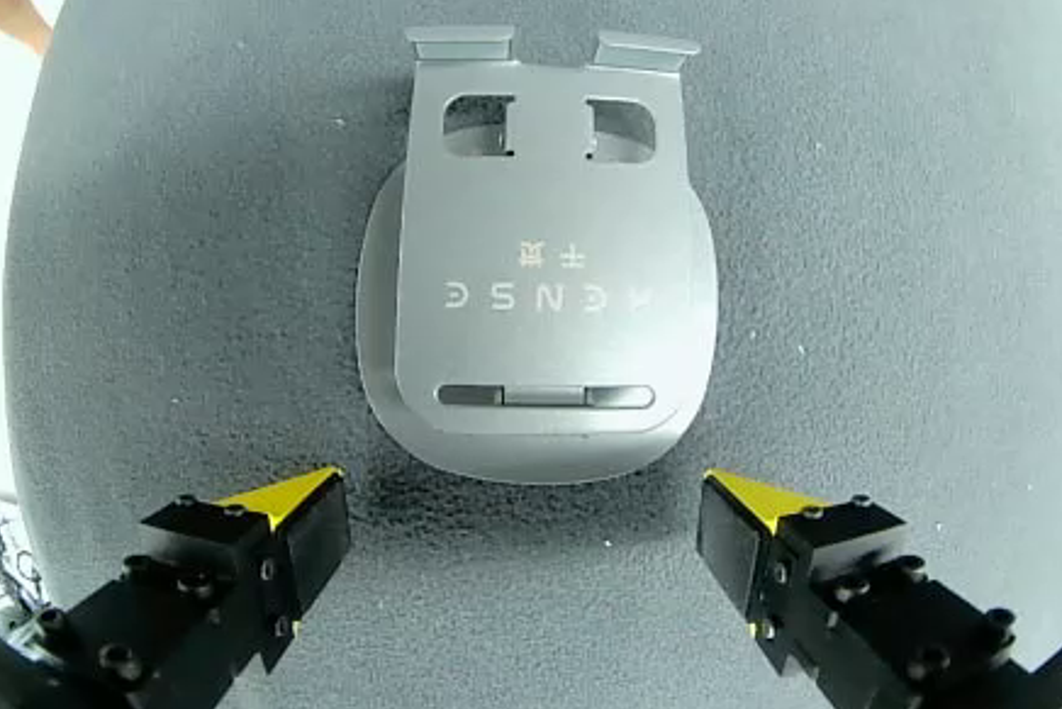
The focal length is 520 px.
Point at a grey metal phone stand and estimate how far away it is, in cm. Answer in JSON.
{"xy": [527, 296], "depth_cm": 9.8}
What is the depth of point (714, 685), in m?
0.110
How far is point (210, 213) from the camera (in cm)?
11.7
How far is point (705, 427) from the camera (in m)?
0.116
